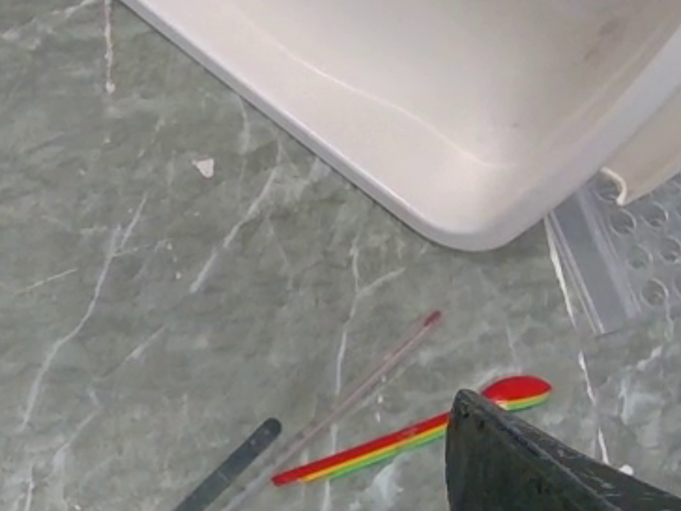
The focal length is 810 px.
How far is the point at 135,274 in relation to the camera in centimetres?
39.1

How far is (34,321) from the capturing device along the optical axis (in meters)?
0.371

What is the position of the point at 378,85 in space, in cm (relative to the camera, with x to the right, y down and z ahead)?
(1.9, -9.0, 44.4)

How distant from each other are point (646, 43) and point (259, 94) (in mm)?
202

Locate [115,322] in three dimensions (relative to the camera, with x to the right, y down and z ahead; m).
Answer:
(-0.109, 0.032, 0.380)

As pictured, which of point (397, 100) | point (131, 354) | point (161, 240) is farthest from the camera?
point (397, 100)

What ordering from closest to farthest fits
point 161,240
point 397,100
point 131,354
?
1. point 131,354
2. point 161,240
3. point 397,100

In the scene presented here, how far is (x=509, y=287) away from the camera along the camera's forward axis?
0.432 m

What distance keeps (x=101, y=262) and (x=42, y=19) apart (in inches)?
5.78

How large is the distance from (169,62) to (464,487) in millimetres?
353

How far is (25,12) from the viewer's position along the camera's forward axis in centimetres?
43.2

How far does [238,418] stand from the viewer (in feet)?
1.233

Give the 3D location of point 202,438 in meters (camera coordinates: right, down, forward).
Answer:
(-0.064, 0.085, 0.368)

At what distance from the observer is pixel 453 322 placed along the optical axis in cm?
41.8

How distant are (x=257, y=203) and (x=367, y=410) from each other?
0.120 meters

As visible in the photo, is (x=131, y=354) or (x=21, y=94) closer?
(x=131, y=354)

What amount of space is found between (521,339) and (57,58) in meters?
0.285

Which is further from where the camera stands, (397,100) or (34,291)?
(397,100)

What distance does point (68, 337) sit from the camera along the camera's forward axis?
372mm

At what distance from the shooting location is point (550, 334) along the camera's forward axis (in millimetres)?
427

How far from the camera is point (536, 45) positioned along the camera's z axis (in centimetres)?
37.2

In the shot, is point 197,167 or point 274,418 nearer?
point 274,418

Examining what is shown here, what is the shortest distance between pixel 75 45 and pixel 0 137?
67 mm
